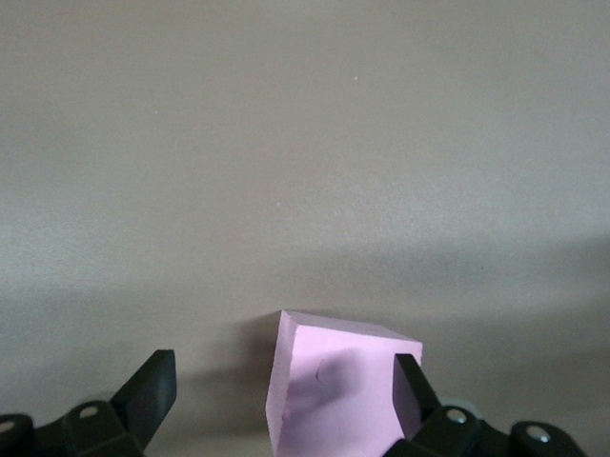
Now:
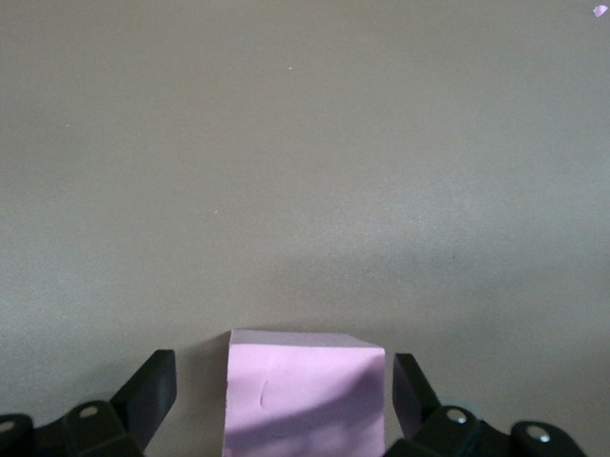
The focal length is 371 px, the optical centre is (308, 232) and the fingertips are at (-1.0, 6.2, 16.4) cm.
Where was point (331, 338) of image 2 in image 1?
[370, 328]
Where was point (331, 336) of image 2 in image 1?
[369, 326]
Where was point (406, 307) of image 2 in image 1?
[434, 307]
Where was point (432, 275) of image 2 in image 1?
[460, 282]
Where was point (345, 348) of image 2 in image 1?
[390, 339]
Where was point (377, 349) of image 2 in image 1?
[416, 343]
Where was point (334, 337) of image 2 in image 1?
[372, 327]
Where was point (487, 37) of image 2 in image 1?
[539, 64]
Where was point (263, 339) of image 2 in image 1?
[316, 322]
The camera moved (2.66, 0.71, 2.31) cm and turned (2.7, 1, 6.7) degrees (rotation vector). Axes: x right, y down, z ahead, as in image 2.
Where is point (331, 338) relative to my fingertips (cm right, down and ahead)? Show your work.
Same point in image 1: (370, 328)
Lens distortion: small
With the camera's turn undone = (370, 328) rotated by (-2.7, -1, -6.7) degrees = (376, 339)
Shift in x = 376 - 331 = 45 px
Pixels from centre = 376 - 308 = 68 px
Depth = (focal length * move right - pixels from centre * move ahead) / shift = (371 * 2.66 - 68 * 2.31) / 45 = (986.86 - 157.08) / 45 = 829.78 / 45 = 18.4 cm
Right of the camera = (x - centre x) * depth / focal length = (331 - 308) * 18.4 / 371 = 1.1 cm
Down from the camera = (y - centre y) * depth / focal length = (338 - 232) * 18.4 / 371 = 5.3 cm
From the fingertips = (right, down, depth) - fingertips = (1.1, 5.3, 18.4) - (-1.0, 6.2, 16.4) = (2.1, -0.9, 2.0) cm
Between the fingers? no
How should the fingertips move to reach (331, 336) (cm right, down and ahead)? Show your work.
Same point in image 1: (369, 326)
Lens distortion: small
With the camera's turn undone = (369, 326) rotated by (-2.7, -1, -6.7) degrees = (375, 337)
Shift in x = 375 - 331 = 44 px
Pixels from centre = 375 - 308 = 67 px
Depth = (focal length * move right - pixels from centre * move ahead) / shift = (371 * 2.66 - 67 * 2.31) / 44 = (986.86 - 154.77) / 44 = 832.09 / 44 = 18.9 cm
Right of the camera = (x - centre x) * depth / focal length = (331 - 308) * 18.9 / 371 = 1.2 cm
Down from the camera = (y - centre y) * depth / focal length = (336 - 232) * 18.9 / 371 = 5.3 cm
From the fingertips = (right, down, depth) - fingertips = (1.2, 5.3, 18.9) - (-1.0, 6.2, 16.4) = (2.2, -0.9, 2.5) cm
Between the fingers? no
